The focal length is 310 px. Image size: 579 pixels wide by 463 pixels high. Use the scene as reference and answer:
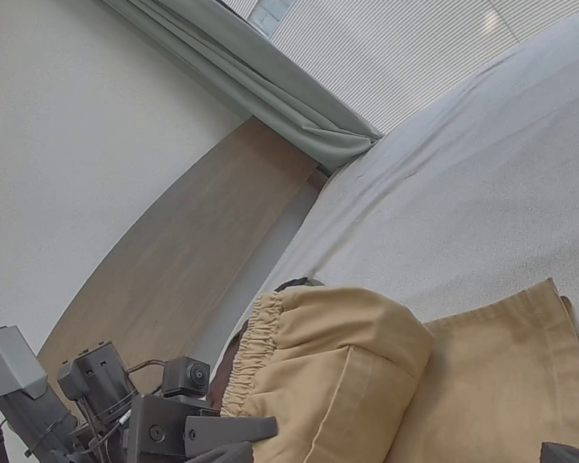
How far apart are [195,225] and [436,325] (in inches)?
40.64

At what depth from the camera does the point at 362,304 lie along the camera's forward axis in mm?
198

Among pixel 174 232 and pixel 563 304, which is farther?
pixel 174 232

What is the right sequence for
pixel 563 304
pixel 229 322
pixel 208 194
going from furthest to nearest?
pixel 208 194, pixel 229 322, pixel 563 304

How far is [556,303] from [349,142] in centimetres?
122.7

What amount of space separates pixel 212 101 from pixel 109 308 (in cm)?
98.7

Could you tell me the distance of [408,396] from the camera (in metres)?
0.188

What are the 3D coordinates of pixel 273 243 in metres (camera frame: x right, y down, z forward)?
(-0.066, 0.045, 1.272)

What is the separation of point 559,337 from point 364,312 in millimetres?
134

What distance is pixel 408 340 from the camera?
0.194 meters

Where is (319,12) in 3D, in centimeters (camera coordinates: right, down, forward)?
(6.2, -89.0, 117.5)

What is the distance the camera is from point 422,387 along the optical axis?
8.64 inches

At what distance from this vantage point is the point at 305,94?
1288mm

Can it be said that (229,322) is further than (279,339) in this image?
Yes

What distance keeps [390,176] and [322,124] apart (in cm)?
68.2

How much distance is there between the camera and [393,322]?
19.2cm

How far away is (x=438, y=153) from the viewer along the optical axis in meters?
0.590

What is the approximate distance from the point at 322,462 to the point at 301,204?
1290 mm

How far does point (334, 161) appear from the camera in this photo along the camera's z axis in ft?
4.525

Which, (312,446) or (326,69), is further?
(326,69)

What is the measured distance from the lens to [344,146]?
131.5 centimetres

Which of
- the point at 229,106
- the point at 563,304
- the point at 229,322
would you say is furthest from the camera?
the point at 229,106

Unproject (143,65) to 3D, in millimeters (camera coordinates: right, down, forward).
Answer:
(-692, -752, 1379)
